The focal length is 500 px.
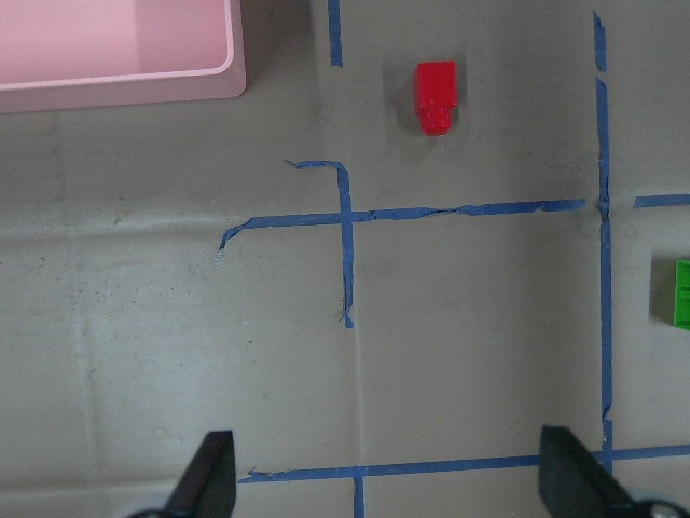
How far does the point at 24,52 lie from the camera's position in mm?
436

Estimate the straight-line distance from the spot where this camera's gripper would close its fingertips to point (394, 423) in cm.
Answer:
32.7

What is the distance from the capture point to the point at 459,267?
460 mm

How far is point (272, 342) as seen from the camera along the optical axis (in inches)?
18.17

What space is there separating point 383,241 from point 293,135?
0.125 m

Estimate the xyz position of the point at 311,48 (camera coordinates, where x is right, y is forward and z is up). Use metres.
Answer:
(-0.036, 0.442, 0.184)

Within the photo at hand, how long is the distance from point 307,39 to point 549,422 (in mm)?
418

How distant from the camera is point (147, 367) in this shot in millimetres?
461

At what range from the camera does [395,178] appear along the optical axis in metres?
0.453

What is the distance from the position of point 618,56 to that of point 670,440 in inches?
14.37

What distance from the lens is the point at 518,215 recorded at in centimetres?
45.8

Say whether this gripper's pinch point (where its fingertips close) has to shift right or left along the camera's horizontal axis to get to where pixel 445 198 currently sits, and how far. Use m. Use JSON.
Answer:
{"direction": "right", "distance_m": 0.075}

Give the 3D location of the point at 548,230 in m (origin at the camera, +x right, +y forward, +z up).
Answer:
(0.181, 0.459, 0.023)

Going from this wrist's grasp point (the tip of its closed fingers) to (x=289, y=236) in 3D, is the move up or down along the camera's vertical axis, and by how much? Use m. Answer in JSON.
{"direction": "up", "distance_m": 0.077}

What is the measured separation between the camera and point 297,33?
0.441 m

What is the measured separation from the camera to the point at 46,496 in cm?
46.8

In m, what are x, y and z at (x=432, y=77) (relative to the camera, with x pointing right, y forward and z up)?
(0.068, 0.416, 0.149)

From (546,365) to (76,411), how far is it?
442mm

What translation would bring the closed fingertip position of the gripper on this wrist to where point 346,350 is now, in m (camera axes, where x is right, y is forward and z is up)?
(-0.015, 0.304, -0.028)

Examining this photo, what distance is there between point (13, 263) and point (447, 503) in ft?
1.514

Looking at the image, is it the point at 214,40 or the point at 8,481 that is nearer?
the point at 214,40

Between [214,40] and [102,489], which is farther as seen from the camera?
[102,489]

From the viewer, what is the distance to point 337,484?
47.3 centimetres

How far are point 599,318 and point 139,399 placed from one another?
436mm
